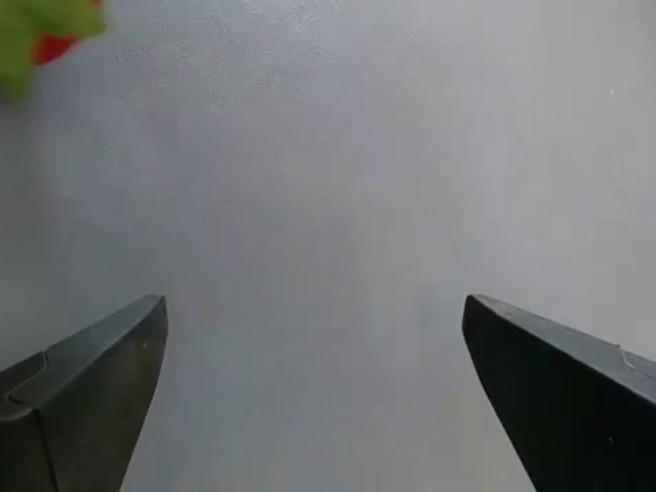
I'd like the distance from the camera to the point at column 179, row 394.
~11.8 cm
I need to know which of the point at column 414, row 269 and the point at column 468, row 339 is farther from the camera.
The point at column 414, row 269
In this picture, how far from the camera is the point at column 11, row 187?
~11.0 cm
